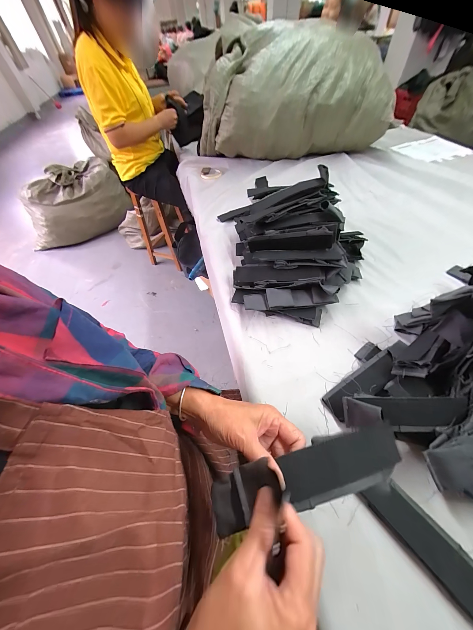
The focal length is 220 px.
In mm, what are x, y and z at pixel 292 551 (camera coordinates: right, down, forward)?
(42, 178, 165)

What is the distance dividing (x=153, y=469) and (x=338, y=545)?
0.864ft

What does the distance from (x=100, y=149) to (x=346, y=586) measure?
9.659 ft

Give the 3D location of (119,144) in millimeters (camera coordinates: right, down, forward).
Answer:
(-635, -924, 1188)

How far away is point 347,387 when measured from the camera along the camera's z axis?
1.227ft

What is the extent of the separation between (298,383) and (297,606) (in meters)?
0.27

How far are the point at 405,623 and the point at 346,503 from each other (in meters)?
0.10

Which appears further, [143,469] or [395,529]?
[395,529]

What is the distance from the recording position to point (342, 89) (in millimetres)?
900

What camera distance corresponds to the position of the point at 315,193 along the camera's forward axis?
0.50 metres

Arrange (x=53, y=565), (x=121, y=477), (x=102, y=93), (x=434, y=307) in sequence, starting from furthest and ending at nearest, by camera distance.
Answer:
(x=102, y=93)
(x=434, y=307)
(x=121, y=477)
(x=53, y=565)

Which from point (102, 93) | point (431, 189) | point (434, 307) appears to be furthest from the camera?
point (102, 93)

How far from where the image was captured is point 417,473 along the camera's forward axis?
1.008 ft

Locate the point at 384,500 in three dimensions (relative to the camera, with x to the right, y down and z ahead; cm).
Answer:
(19.3, 24.3, 28.6)

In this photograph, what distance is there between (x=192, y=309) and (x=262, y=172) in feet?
2.96

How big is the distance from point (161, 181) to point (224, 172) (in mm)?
355

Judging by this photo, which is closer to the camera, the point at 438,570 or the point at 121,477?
the point at 121,477

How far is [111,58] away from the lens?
97.0 cm

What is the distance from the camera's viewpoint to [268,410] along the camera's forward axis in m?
0.25

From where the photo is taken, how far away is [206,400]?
0.854ft

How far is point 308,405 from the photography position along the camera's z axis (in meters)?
0.38

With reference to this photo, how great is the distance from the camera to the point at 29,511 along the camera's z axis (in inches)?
4.55

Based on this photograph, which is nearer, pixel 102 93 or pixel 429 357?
pixel 429 357
